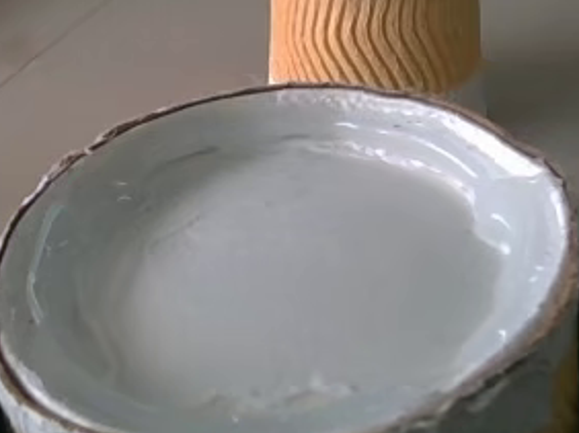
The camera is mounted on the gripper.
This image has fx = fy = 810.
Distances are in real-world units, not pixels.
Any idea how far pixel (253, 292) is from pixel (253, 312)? 0.1 inches
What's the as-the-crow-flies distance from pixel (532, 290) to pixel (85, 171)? 1.7 inches
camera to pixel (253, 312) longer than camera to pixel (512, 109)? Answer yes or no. no
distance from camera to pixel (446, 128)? 3.3 inches
